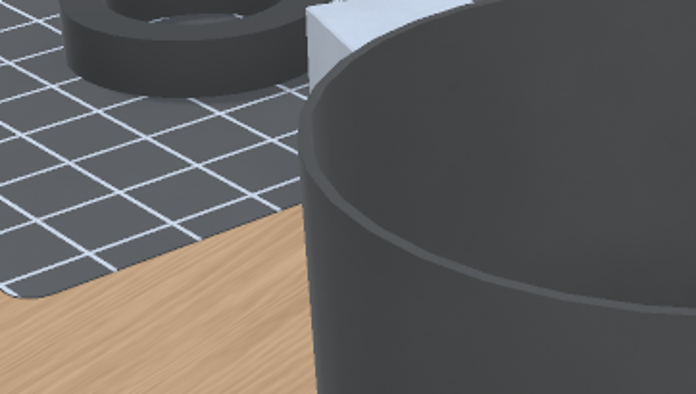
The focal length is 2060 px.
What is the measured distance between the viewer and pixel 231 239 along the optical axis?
706 millimetres

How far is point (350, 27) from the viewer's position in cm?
72.7

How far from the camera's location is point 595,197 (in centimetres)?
61.3

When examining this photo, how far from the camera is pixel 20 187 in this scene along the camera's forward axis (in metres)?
0.747

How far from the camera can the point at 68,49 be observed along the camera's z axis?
844mm

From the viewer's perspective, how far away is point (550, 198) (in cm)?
61.0
